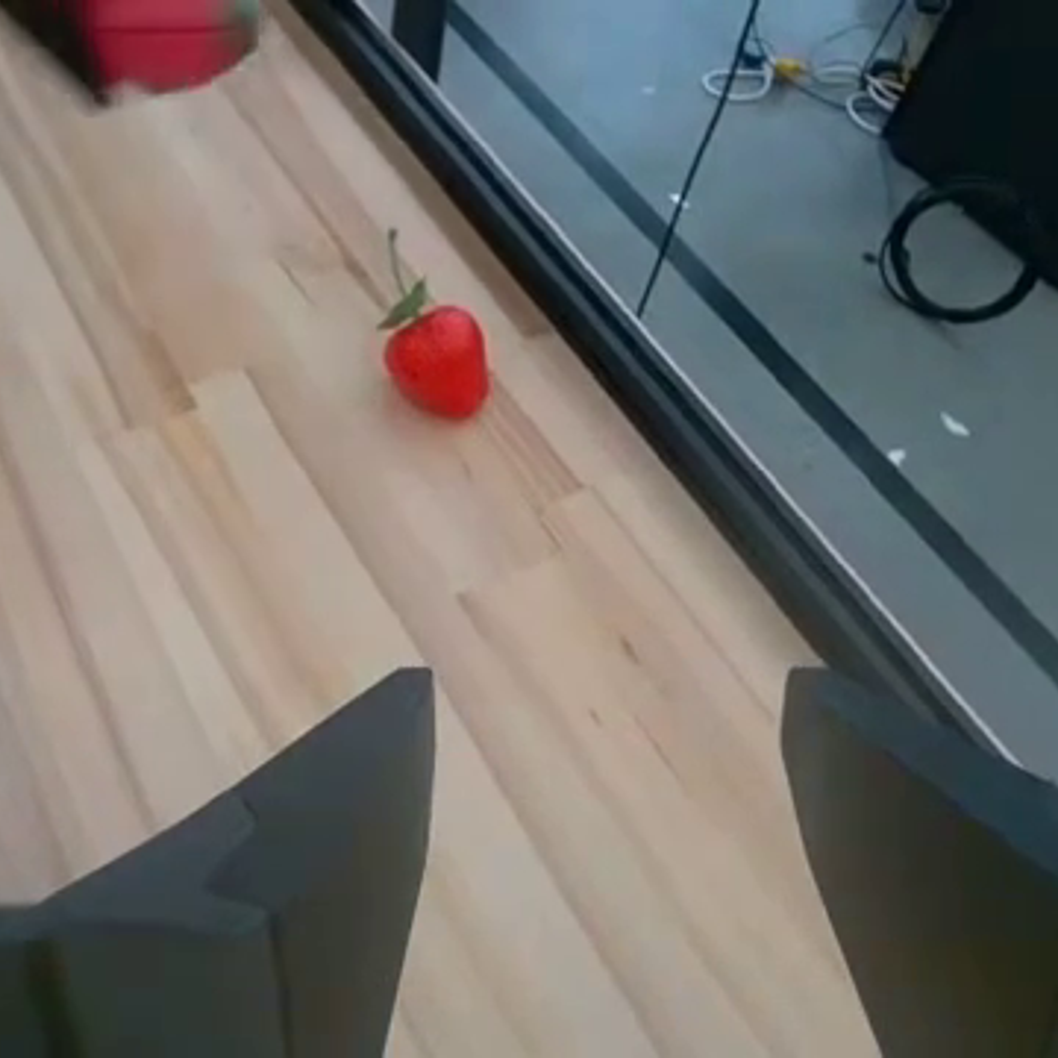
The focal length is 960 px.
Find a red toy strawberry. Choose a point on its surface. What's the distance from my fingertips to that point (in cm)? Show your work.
Where the fingertips would meet: pixel (624, 695), depth ≈ 10.9 cm
Red toy strawberry: pixel (433, 351), depth ≈ 35.7 cm
Ahead = object depth − fingertip depth = 35.7 − 10.9 = 24.8 cm
Right of the fingertips ≈ -4.7 cm
Down from the fingertips ≈ -8.6 cm
Distance = √(ahead² + right² + down²) = √(24.8² + (-4.7)² + (-8.6)²) = 26.7 cm
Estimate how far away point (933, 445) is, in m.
1.734
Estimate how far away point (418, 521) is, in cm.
34.7
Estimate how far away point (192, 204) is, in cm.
41.8
